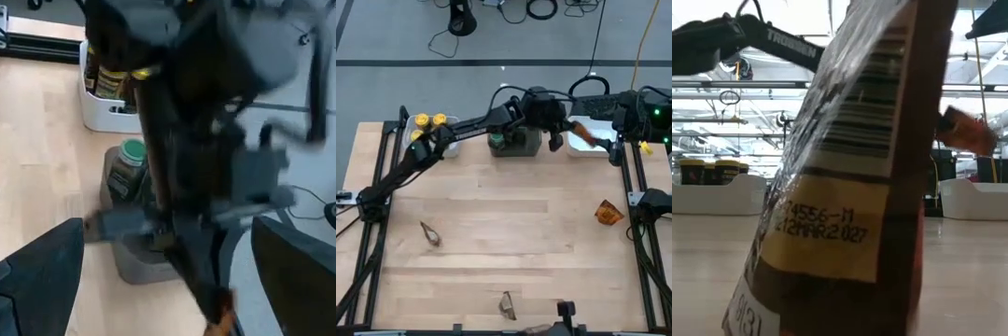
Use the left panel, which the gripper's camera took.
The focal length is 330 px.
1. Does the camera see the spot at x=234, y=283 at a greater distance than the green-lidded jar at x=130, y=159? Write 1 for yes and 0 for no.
1
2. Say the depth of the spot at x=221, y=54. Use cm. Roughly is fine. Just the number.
21
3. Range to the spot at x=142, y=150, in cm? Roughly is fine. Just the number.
47
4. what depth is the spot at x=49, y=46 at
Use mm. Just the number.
725
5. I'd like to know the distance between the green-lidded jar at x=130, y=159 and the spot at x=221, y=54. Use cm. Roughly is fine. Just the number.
26
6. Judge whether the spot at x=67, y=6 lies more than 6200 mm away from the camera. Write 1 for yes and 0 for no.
0
